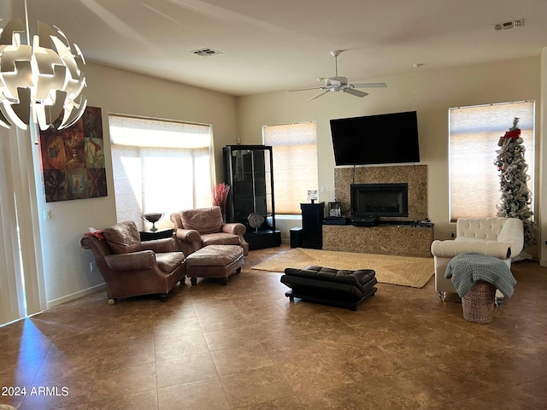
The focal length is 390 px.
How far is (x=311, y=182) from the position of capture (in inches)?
317

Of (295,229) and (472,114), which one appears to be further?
(295,229)

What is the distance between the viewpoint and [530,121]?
6105 millimetres

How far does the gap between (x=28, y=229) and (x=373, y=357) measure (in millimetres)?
3997

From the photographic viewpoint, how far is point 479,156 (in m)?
6.50

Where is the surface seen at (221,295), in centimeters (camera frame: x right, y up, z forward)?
(-66, -116, 501)

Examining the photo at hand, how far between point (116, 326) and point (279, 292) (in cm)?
196

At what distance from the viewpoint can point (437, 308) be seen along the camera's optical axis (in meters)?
4.27

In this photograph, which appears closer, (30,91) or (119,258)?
(30,91)

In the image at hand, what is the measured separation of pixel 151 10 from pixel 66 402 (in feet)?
11.1

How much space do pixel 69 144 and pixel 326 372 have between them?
4.23m

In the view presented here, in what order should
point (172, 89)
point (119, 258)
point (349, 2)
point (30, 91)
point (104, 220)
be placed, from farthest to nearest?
point (172, 89), point (104, 220), point (119, 258), point (349, 2), point (30, 91)

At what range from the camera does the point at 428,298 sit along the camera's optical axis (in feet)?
15.1

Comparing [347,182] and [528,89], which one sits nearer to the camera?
[528,89]

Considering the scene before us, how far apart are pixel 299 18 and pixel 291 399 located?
11.5 feet

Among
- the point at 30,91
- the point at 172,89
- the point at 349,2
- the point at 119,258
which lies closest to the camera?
the point at 30,91

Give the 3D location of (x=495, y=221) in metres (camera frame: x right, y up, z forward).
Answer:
(3.13, -0.24, 5.50)

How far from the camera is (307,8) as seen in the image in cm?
373

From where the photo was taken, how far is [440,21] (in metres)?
4.22

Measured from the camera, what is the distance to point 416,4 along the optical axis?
147 inches

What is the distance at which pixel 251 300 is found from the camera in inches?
188

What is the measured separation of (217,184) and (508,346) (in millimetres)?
5716

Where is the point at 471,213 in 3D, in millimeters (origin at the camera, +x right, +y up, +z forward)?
(3379, -153, 6656)
